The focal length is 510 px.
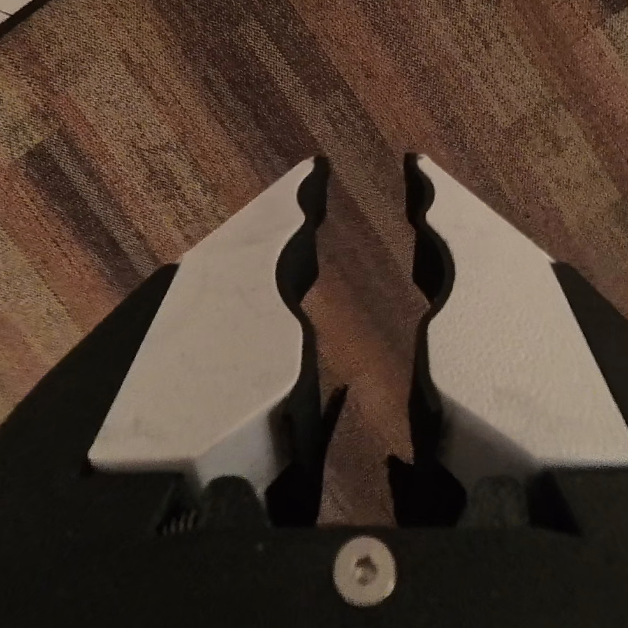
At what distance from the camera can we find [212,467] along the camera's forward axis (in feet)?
0.23

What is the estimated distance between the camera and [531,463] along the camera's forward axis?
2.55 inches

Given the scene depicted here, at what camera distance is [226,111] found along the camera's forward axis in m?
1.12

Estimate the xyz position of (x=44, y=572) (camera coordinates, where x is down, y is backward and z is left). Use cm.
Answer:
(2.5, -6.2, 2.7)

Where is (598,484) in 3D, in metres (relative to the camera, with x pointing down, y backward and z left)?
(0.019, -0.062, -0.034)

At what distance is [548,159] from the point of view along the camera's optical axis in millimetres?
1074

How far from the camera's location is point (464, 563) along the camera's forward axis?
2.13 inches

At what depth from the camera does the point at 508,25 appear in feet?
3.27

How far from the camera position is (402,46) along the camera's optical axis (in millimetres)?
1035

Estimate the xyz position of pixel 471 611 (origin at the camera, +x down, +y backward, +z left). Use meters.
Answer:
(0.026, -0.051, -0.015)

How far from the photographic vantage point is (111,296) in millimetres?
1271

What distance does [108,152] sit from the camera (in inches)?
46.15
